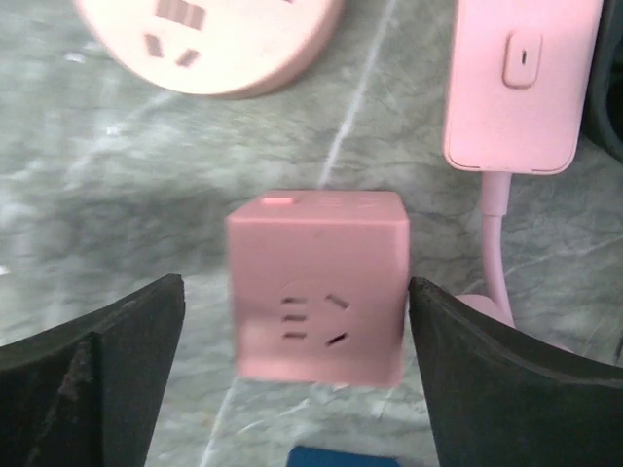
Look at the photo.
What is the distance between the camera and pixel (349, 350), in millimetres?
142 mm
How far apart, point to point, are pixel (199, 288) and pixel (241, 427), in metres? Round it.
0.08 m
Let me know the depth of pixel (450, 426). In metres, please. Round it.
0.10 m
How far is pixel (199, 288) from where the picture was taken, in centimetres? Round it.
21 cm
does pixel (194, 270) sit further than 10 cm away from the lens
yes
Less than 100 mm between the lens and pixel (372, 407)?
no
